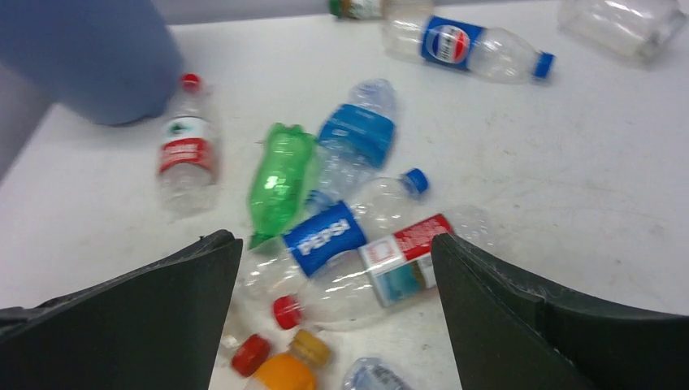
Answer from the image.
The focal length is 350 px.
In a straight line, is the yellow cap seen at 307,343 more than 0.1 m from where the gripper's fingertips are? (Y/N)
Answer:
Y
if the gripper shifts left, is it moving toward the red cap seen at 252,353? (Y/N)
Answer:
Y
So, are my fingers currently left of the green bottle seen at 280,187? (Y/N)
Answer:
N
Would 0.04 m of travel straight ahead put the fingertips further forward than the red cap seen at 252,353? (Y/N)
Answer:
Y
